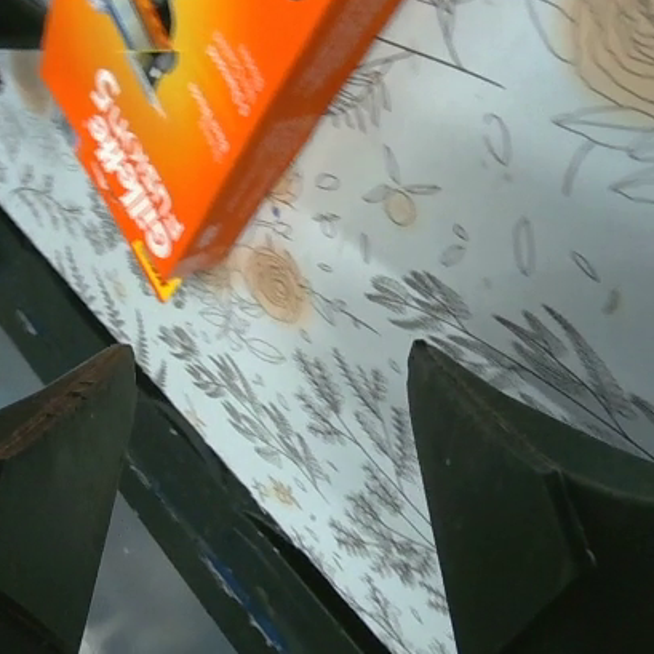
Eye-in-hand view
**From the fingertips, how far forward (along the gripper axis) is the orange box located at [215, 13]? No need to be exact.**
69 millimeters

**Relative to my fingertips, how far to the side is the orange box? No need to be exact.**
Left by 14 millimeters

